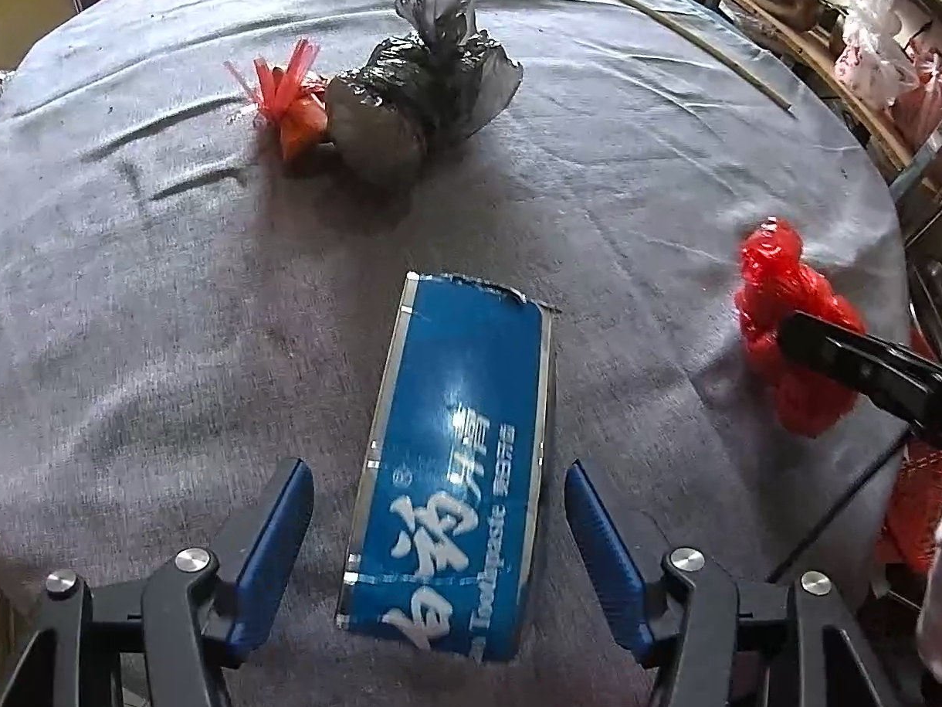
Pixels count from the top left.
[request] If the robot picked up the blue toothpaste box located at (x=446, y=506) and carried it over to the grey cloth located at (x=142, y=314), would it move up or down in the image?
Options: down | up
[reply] up
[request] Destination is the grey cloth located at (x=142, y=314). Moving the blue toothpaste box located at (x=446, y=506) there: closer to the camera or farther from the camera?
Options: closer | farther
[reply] farther
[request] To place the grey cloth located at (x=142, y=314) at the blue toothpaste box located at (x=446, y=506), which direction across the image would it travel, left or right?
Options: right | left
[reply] right
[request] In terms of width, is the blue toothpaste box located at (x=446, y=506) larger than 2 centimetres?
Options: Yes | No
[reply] Yes
